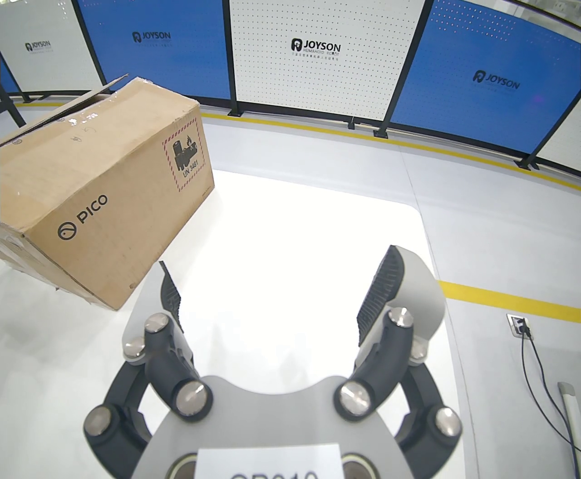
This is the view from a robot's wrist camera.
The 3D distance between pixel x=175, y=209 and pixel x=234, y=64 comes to 2.27 m.
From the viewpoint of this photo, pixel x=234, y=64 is 1.92 m away.
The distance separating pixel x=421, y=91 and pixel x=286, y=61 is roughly 1.23 m.
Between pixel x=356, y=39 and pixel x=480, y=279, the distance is 1.98 m.
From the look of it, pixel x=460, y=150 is 2.01 m from the camera.
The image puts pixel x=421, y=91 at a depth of 1.80 m.
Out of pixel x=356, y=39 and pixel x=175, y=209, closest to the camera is pixel x=175, y=209.
